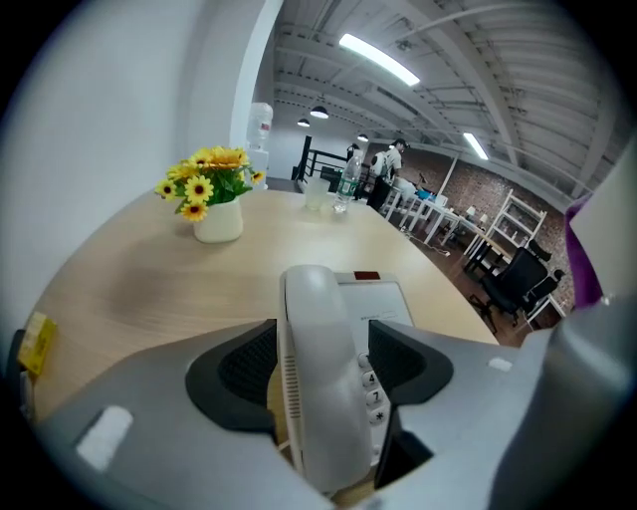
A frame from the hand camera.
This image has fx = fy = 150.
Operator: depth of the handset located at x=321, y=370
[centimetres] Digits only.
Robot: 10.1
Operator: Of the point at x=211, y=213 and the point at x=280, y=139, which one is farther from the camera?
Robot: point at x=280, y=139
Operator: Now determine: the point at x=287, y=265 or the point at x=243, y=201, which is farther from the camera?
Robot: point at x=243, y=201
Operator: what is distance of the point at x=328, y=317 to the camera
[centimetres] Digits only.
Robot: 13.0
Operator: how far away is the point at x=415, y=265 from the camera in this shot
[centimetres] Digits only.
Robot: 39.2
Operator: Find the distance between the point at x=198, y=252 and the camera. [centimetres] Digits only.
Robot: 23.3
